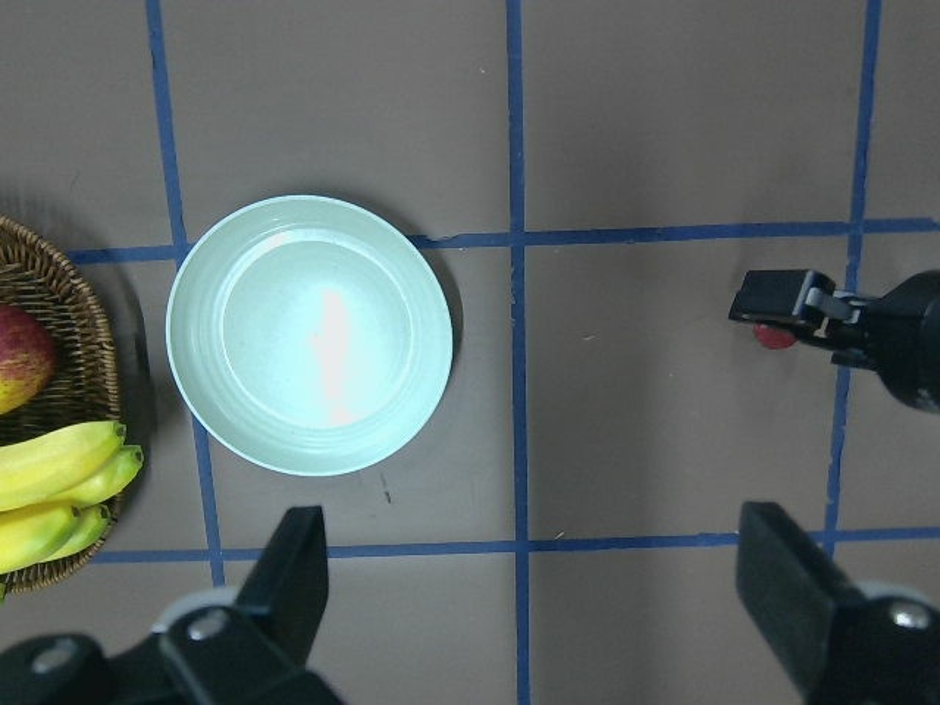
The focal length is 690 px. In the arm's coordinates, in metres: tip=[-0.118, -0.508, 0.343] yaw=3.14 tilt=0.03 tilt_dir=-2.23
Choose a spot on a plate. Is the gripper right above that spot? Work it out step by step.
Plate: at (312, 337)
Where the gripper would land: (500, 317)
Error right in the image ≈ -0.135 m
Error up in the image ≈ -0.011 m
Image right, in the arm's axes = (cos(yaw), sin(yaw)) = (cos(3.14), sin(3.14)) = (-1.000, 0.002)
Image up, in the arm's axes = (-sin(yaw), cos(yaw)) = (-0.002, -1.000)
Move = error right × image right + error up × image up = -0.135 × (-1.000, 0.002) + (-0.011) × (-0.002, -1.000) = (0.135, 0.011) m
Goal = tip + move = (-0.118, -0.508) + (0.135, 0.011) = (0.017, -0.497) m
Length of the move = √(0.135² + 0.011²) = 0.135 m
Lined up (within 0.02 m)? 0.135 ≥ 0.02, so no
